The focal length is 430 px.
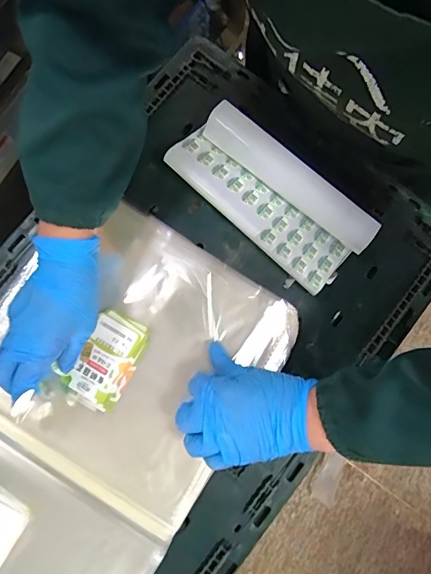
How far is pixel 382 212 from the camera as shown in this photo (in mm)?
482

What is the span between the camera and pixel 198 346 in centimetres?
44.5

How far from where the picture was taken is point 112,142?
1.251 feet

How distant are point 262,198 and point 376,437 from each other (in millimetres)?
260

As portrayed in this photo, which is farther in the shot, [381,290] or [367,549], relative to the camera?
[367,549]

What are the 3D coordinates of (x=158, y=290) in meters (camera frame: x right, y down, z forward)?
(-0.059, 0.004, 0.447)

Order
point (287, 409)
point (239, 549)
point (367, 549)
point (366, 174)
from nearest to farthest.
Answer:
point (287, 409) < point (239, 549) < point (366, 174) < point (367, 549)

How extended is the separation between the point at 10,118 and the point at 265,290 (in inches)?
27.99

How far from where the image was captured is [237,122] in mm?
461

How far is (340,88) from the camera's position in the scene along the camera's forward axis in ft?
1.08

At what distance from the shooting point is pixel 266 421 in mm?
368

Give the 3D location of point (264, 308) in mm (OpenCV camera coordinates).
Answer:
(51, 23, 446)

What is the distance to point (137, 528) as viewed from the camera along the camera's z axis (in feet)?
1.35

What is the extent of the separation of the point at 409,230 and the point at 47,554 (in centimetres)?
49.4

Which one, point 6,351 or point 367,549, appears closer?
point 6,351

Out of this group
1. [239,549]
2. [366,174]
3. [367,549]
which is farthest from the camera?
[367,549]

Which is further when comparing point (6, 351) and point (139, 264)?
point (139, 264)

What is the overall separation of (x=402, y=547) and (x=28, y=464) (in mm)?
1172

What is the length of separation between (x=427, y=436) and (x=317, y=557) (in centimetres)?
110.1

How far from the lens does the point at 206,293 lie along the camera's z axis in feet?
1.47

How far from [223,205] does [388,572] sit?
121.9 centimetres

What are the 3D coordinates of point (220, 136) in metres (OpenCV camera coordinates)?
(0.005, -0.162, 0.466)

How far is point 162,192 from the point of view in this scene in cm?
47.7
